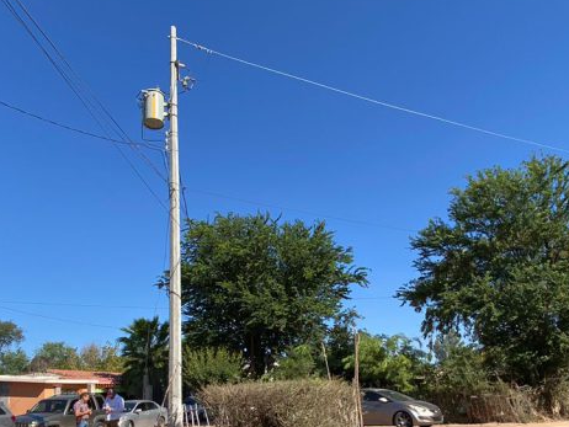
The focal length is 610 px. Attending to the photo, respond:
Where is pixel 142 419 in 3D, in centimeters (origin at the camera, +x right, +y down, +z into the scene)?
(-563, 818, 2300)

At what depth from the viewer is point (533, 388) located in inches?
968

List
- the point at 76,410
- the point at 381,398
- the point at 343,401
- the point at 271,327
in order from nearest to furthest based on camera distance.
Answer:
1. the point at 343,401
2. the point at 76,410
3. the point at 381,398
4. the point at 271,327

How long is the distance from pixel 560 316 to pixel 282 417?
20422 millimetres

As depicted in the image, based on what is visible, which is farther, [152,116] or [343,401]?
[152,116]

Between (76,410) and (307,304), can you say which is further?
(307,304)

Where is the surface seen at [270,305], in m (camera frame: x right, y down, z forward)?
(-0.74, 5.05, 31.96)

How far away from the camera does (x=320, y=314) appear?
109 feet

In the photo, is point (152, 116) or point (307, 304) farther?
point (307, 304)

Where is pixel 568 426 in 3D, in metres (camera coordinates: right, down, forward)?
(9.89, 7.44, 20.08)

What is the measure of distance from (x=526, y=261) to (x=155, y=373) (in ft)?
83.3

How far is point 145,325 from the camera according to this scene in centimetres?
4335

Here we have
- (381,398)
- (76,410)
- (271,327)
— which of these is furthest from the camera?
(271,327)

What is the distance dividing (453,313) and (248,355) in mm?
11974

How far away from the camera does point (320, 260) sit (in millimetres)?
35394

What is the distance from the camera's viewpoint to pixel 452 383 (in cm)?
2463

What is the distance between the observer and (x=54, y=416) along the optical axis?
17930 millimetres

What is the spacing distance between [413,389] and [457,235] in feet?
26.8

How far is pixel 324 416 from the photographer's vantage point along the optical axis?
9.32 metres

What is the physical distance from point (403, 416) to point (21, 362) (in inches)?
2555

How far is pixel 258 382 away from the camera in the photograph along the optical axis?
9.47 metres

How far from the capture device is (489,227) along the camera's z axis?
29727 millimetres

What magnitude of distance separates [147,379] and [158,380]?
77cm
